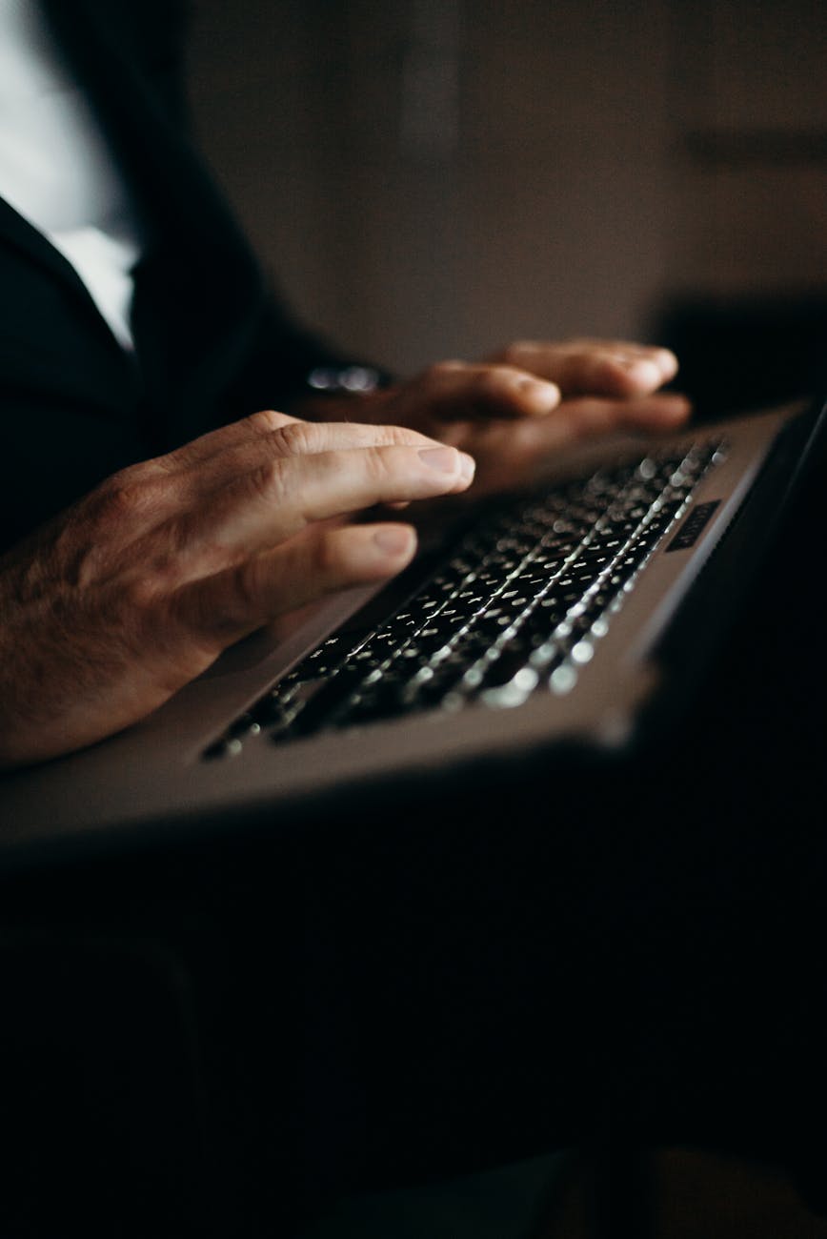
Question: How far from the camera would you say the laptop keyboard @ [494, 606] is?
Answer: Somewhere near 0.465 metres.

